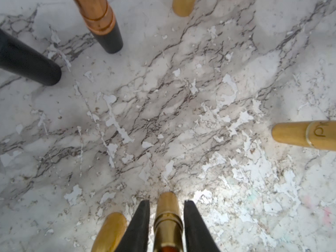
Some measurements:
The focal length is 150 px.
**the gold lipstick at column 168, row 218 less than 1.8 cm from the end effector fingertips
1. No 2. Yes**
2

